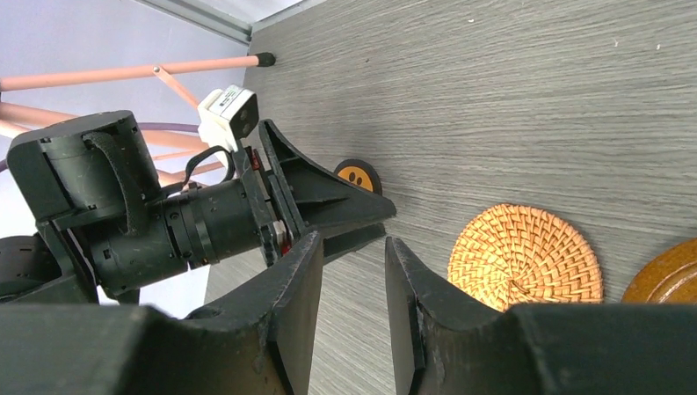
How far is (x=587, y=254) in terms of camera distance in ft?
0.676

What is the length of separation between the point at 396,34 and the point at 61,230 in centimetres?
30.5

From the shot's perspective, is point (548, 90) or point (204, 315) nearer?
point (204, 315)

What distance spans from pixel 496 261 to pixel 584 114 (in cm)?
10.4

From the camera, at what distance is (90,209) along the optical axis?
0.229 meters

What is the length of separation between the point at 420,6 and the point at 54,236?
1.066ft

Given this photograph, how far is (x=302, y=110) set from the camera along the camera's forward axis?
1.529ft

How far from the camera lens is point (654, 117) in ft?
0.641

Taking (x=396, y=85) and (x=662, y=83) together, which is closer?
(x=662, y=83)

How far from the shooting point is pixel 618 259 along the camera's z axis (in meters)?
0.199

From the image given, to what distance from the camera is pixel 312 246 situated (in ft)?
0.421

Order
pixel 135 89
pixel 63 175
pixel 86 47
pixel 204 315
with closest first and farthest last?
1. pixel 204 315
2. pixel 63 175
3. pixel 86 47
4. pixel 135 89

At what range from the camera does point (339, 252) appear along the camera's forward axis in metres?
0.317

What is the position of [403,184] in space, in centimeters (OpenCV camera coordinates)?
(4.8, -1.1, 32.5)

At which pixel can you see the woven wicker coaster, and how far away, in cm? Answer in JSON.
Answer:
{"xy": [525, 257], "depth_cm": 23.2}

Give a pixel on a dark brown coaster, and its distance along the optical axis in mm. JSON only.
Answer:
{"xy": [686, 270], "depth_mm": 172}

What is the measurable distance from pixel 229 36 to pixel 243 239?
49.4cm

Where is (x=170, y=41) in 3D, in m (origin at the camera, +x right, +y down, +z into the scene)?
(-0.285, -0.250, 0.616)

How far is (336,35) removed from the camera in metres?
0.432
